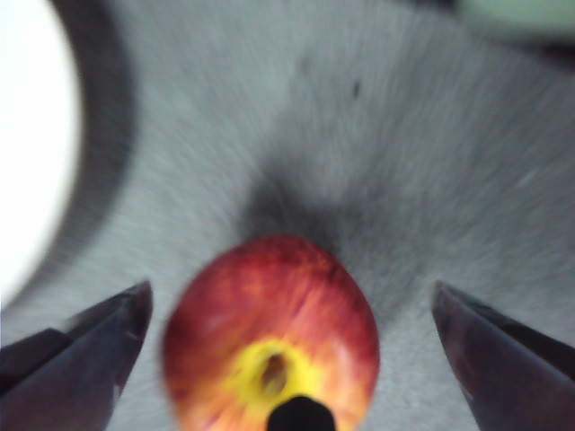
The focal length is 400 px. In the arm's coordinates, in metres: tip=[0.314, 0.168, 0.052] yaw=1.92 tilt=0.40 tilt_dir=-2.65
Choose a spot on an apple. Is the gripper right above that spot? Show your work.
Apple: at (272, 327)
Spot straight below the gripper: (294, 292)
Error right in the picture ~ -0.004 m
Error up in the picture ~ -0.005 m
Picture right, in the arm's axes = (cos(yaw), sin(yaw)) = (cos(1.92), sin(1.92)) = (-0.342, 0.940)
Picture up, in the arm's axes = (-sin(yaw), cos(yaw)) = (-0.940, -0.342)
Move = error right * picture right + error up * picture up = -0.004 * (-0.342, 0.940) + (-0.005) * (-0.940, -0.342) = (0.006, -0.002) m
Target = tip + move = (0.314, 0.168) + (0.006, -0.002) = (0.320, 0.166) m
Distance to move = sqrt(0.006**2 + (-0.002)**2) = 0.006 m
Lined up (within 0.02 m)? 0.006 < 0.02, so yes
